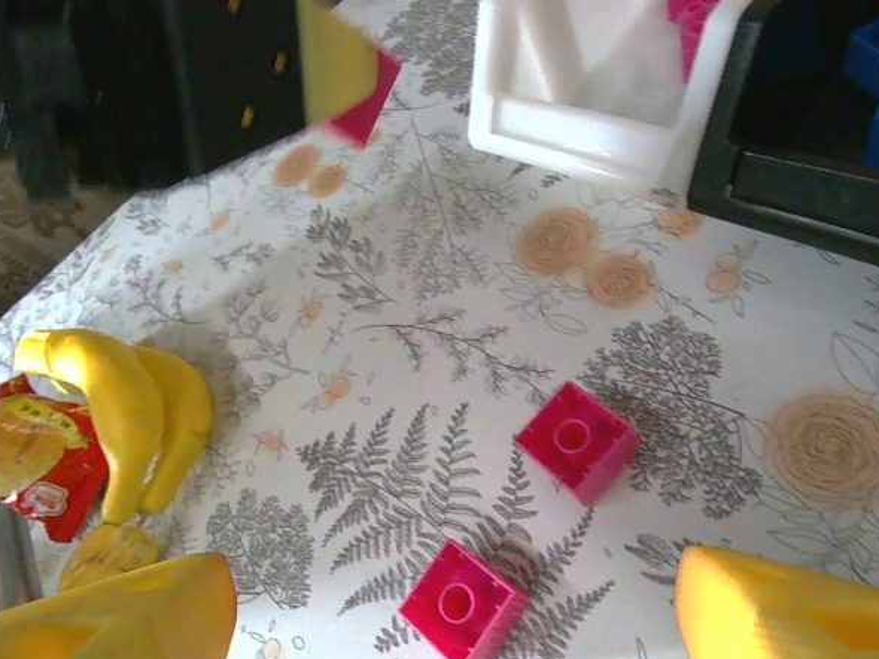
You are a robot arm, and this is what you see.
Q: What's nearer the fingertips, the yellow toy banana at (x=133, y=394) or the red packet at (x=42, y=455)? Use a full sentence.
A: Looking at the yellow toy banana at (x=133, y=394) and the red packet at (x=42, y=455), the one closer to the robot's fingers is the yellow toy banana.
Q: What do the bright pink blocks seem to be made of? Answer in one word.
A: Plastic
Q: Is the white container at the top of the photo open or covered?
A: The white container is open.
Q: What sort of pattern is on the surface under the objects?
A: The surface is white with a printed pattern of flowers, ferns and leaves.
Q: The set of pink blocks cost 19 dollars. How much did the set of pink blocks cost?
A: The set of pink blocks cost 19 dollars.
